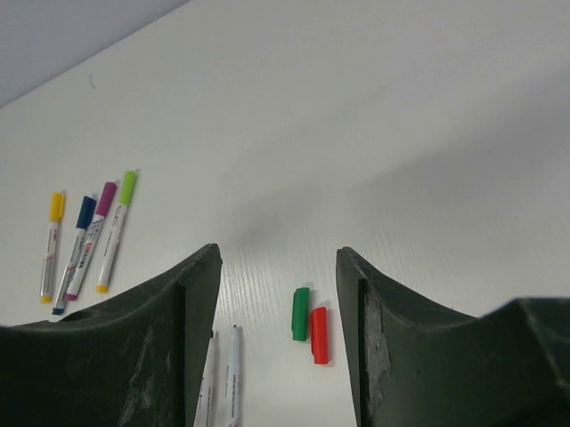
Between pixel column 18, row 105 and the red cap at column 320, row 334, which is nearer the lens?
red cap at column 320, row 334
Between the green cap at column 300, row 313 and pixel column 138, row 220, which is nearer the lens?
green cap at column 300, row 313
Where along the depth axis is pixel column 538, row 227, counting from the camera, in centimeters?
24.4
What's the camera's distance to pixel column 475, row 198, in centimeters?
26.6
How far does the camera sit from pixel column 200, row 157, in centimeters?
38.6
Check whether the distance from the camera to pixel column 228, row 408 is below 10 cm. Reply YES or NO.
NO
